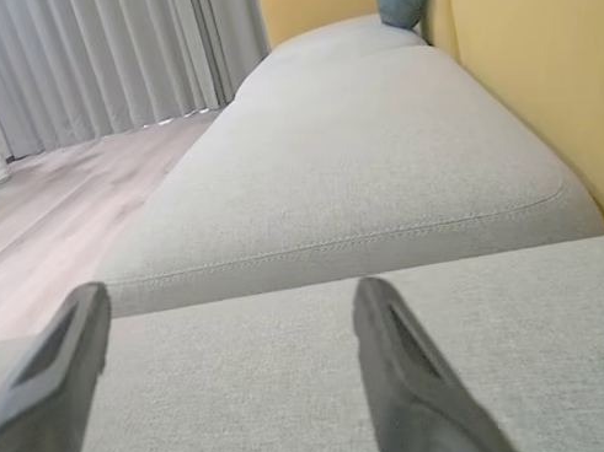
Operator: Give the depth of the spot at x=235, y=122 relative to the camera. [m]
Robot: 1.19
Operator: Going by depth from the camera, is the spot at x=514, y=338 the nearer one relative to the spot at x=44, y=216?
Robot: yes
Operator: Who is nearer to the camera, the spot at x=137, y=84 or the spot at x=115, y=175?
Robot: spot at x=115, y=175
Operator: Need depth of the spot at x=85, y=159 from the camera. [m]
Robot: 3.37
Operator: What's the camera depth reading for the spot at x=80, y=105? [m]
Robot: 3.89
Operator: What's the distance between the spot at x=44, y=216 and the spot at x=80, y=105? [m]
Robot: 1.76
